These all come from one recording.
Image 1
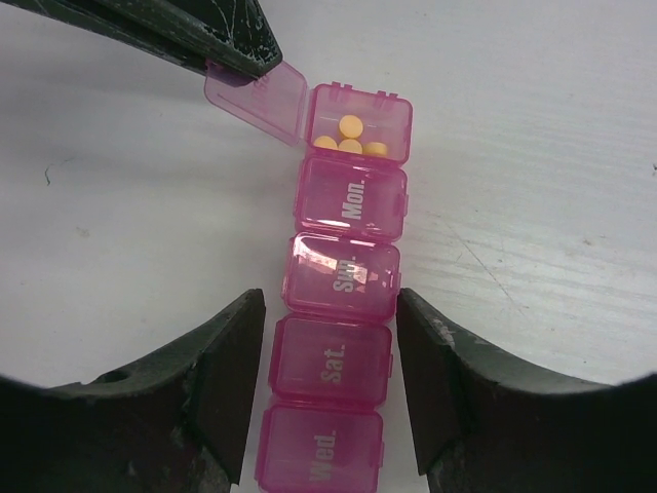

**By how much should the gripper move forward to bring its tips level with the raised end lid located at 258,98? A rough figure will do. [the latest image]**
41 mm

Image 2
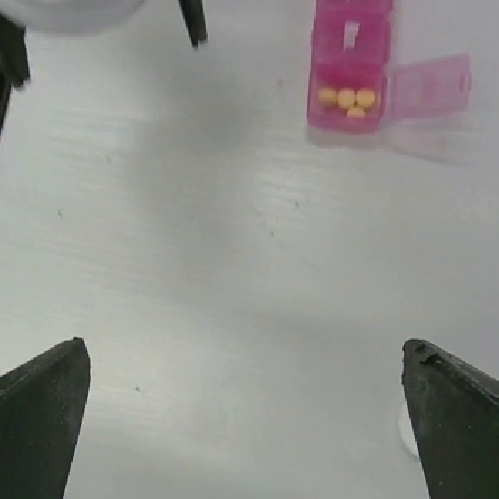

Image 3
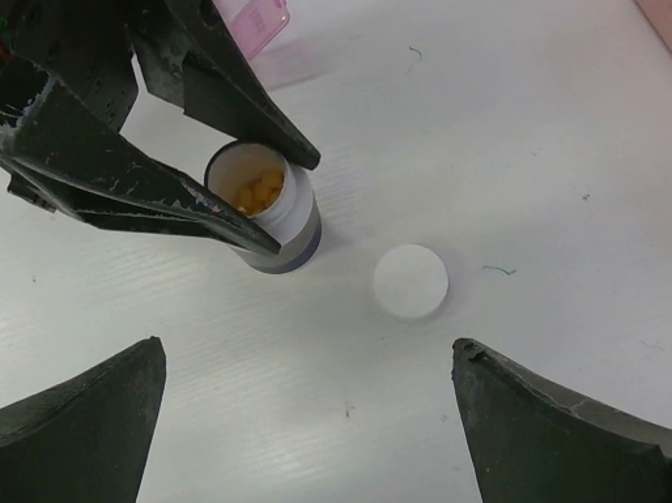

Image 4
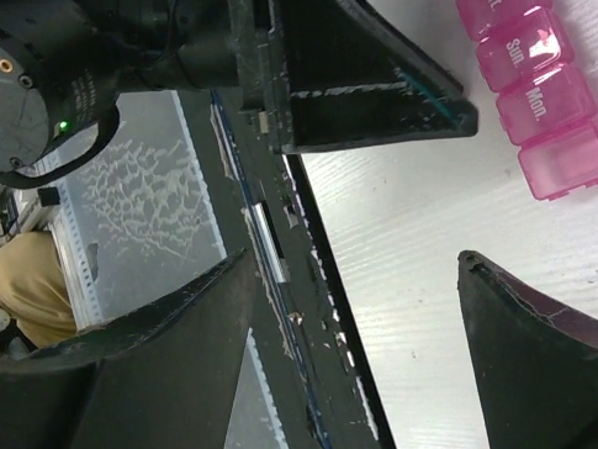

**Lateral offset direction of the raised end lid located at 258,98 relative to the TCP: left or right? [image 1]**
Left

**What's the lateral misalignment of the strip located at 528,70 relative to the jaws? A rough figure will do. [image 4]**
80 mm to the right

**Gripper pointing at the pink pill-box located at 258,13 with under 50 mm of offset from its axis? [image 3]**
Yes

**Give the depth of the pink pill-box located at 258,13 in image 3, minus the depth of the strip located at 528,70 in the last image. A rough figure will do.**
52 mm

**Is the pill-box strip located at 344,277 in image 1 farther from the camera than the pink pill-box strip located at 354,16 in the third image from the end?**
No

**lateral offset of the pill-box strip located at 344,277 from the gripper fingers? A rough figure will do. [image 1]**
6 mm to the right

